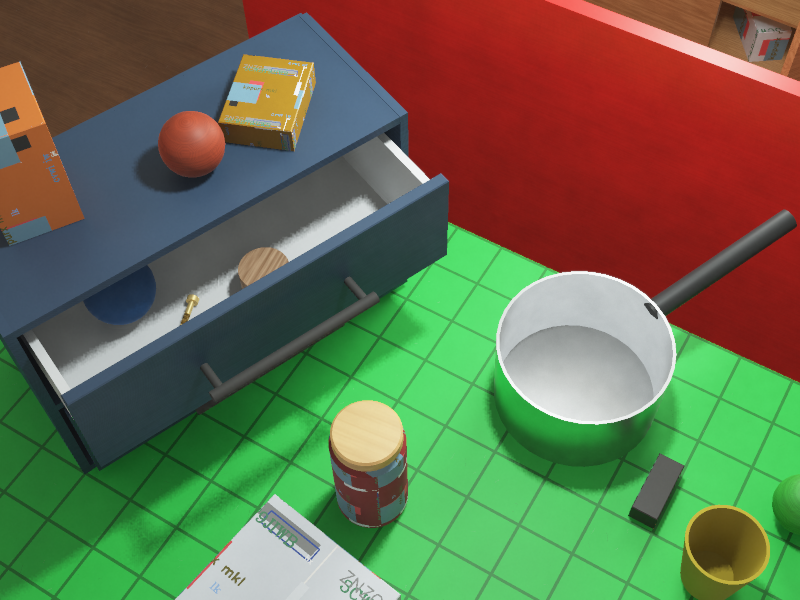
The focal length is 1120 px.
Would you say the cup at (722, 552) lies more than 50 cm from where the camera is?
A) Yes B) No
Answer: A)
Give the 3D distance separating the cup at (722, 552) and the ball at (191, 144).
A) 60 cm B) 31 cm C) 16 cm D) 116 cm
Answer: A)
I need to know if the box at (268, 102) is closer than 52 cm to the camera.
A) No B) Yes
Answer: A)
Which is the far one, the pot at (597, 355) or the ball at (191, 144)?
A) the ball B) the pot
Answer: B)
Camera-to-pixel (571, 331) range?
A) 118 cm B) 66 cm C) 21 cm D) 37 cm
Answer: A)
